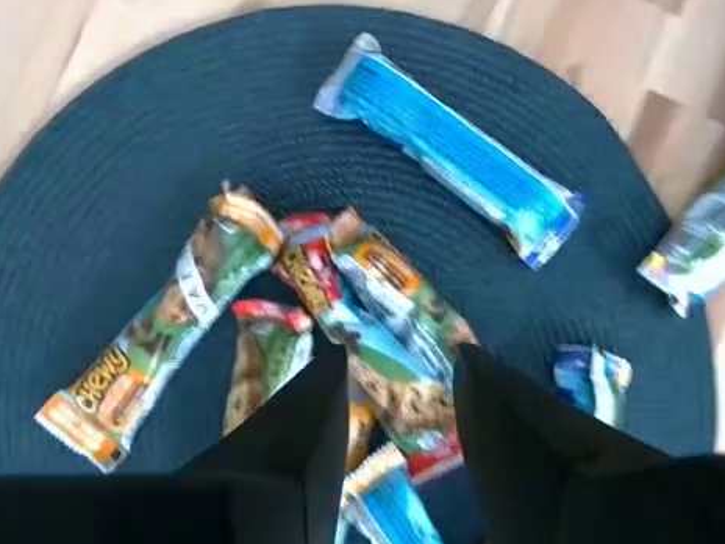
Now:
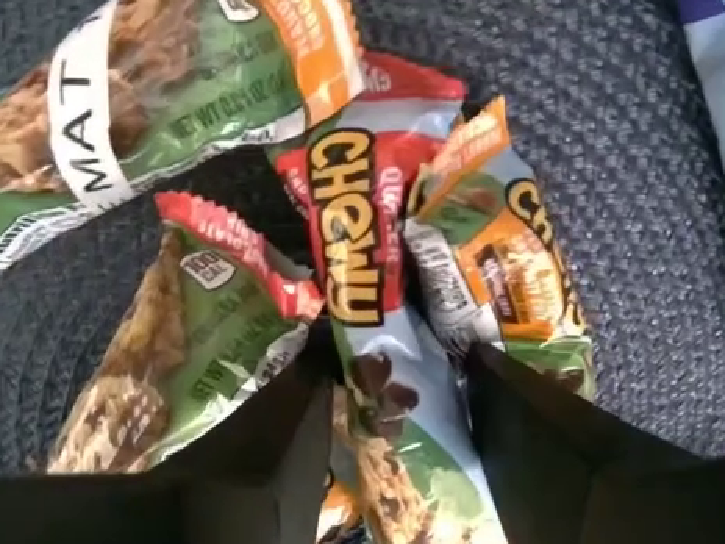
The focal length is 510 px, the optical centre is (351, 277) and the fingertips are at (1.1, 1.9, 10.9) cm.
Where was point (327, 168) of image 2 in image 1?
[290, 261]
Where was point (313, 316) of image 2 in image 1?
[309, 327]
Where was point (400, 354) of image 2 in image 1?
[346, 318]
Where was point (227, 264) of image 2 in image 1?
[266, 318]
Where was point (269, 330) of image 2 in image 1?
[293, 338]
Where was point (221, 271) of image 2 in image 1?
[267, 325]
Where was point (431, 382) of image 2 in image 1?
[366, 325]
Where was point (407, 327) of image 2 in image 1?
[344, 307]
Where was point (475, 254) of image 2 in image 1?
[364, 257]
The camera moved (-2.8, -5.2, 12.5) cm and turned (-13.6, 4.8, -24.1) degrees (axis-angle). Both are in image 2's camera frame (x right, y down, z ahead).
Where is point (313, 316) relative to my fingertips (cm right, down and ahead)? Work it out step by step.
In image 1: (309, 327)
Lens distortion: small
With the camera's turn undone = (309, 327) rotated by (13.6, -4.8, 24.1) degrees = (274, 178)
Shift in y = 178 − 316 = -138 px
Pixels from centre = 178 − 277 = -99 px
Depth = (focal length × move down − pixels from centre × move ahead) / shift = (510 × (-5.2) − (-99) × 12.5) / (-138) = (-2652 − (-1237.5)) / (-138) = -1414.5 / (-138) = 10.2 cm
Right of the camera = (x − centre x) × depth / focal length = (313 − 351) × 10.2 / 510 = -0.8 cm
Down from the camera = (y − centre y) × depth / focal length = (316 − 277) × 10.2 / 510 = 0.8 cm
From the fingertips = (right, down, depth) − fingertips = (-0.8, 0.8, 10.2) − (1.1, 1.9, 10.9) = (-1.9, -1.1, -0.7) cm
If I closed now, would that point be between the fingertips? maybe
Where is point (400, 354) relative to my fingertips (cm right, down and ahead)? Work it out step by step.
In image 1: (346, 318)
Lens distortion: small
With the camera's turn undone = (346, 318) rotated by (13.6, -4.8, 24.1) degrees = (313, 185)
Shift in y = 185 − 354 = -169 px
Pixels from centre = 185 − 277 = -92 px
Depth = (focal length × move down − pixels from centre × move ahead) / shift = (510 × (-5.2) − (-92) × 12.5) / (-169) = (-2652 − (-1150)) / (-169) = -1502 / (-169) = 8.9 cm
Right of the camera = (x − centre x) × depth / focal length = (400 − 351) × 8.9 / 510 = 0.9 cm
Down from the camera = (y − centre y) × depth / focal length = (354 − 277) × 8.9 / 510 = 1.3 cm
From the fingertips = (right, down, depth) − fingertips = (0.9, 1.3, 8.9) − (1.1, 1.9, 10.9) = (-0.2, -0.6, -2.0) cm
If I closed now, would that point be between the fingertips? maybe
